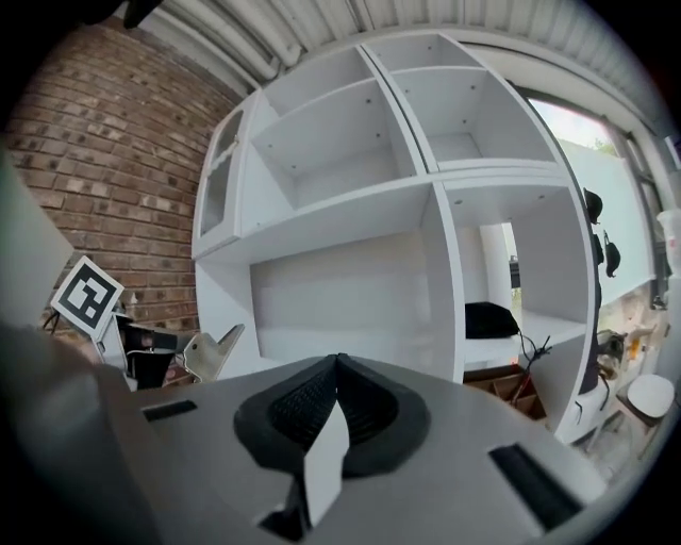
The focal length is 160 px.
Q1. please estimate depth for the spot at (336, 337)
A1. 60.1 centimeters

Q2. please estimate depth for the spot at (408, 288)
A2. 51.3 centimeters

Q3. please estimate depth for the spot at (321, 256)
A3. 62.9 centimeters

